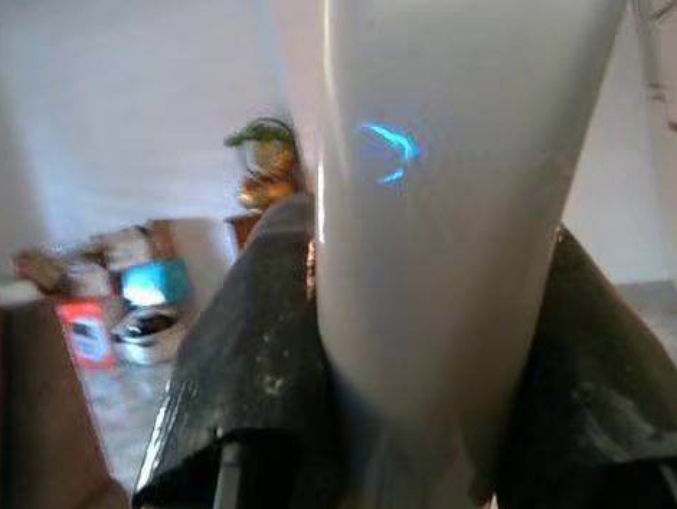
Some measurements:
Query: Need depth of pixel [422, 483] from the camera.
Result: 6.5 centimetres
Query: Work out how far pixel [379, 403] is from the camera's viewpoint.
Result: 6.0 centimetres
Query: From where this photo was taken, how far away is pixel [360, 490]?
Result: 6.5 centimetres
